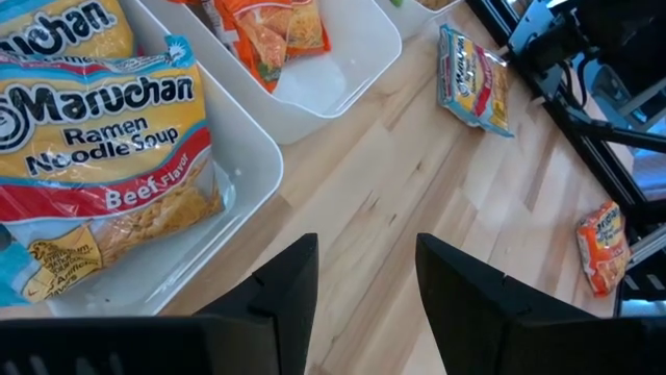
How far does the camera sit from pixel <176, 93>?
Around 7.3 inches.

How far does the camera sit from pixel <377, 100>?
Around 15.3 inches.

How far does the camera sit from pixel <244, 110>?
Around 8.1 inches.

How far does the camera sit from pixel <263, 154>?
Around 8.6 inches.

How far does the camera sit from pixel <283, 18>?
Around 10.1 inches.

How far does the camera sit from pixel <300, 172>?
Around 12.3 inches.

